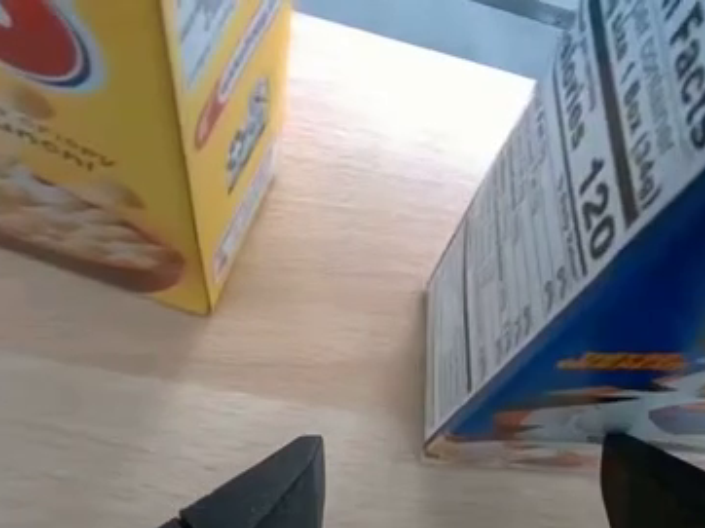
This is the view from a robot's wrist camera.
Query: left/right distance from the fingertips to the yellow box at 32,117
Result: Just about 6.1 centimetres left.
